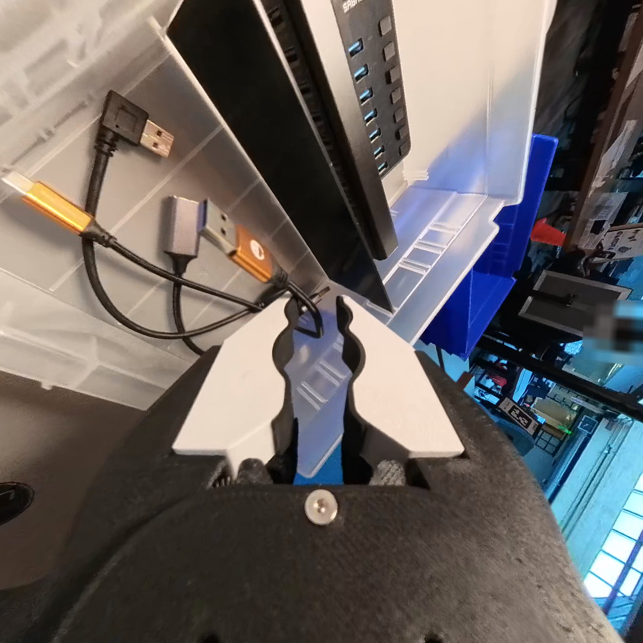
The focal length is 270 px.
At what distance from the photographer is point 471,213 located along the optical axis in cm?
23.5

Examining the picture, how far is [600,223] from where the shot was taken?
1600 mm

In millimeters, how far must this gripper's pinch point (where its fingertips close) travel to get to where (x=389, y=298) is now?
94

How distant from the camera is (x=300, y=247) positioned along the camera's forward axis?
0.740 feet

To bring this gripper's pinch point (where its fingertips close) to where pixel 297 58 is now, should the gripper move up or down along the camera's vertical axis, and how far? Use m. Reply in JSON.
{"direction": "up", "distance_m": 0.114}

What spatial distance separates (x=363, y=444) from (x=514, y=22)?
23.5 centimetres

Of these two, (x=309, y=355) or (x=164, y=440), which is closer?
(x=164, y=440)

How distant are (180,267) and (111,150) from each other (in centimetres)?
6.1

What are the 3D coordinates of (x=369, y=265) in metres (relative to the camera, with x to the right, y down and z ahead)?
(0.032, -0.037, 0.181)

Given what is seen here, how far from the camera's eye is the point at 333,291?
0.250m

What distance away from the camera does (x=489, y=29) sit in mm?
159

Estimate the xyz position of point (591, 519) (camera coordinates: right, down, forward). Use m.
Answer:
(4.665, 3.417, 4.654)

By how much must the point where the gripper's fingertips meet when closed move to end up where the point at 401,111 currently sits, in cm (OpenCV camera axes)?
(6.1, -14.4, 4.8)

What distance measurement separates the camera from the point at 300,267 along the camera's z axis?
9.23 inches

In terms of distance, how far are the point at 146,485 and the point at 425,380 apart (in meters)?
0.076

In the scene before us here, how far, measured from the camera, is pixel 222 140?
15.8 cm

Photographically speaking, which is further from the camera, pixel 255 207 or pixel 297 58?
pixel 255 207

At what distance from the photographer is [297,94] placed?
103 mm

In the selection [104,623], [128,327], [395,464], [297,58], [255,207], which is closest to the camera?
[104,623]

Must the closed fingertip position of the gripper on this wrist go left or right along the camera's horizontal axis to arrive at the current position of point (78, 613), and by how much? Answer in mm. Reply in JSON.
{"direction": "left", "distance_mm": 34}

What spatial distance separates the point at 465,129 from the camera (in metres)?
0.209

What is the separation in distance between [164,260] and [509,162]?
26.0 cm

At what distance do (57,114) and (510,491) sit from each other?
0.630ft

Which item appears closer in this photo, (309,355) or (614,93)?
(309,355)

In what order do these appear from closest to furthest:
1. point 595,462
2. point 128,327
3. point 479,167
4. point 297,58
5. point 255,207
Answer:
1. point 297,58
2. point 128,327
3. point 255,207
4. point 479,167
5. point 595,462

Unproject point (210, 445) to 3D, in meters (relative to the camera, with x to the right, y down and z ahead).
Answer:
(-0.027, 0.030, 0.065)

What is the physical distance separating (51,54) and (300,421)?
0.677 ft
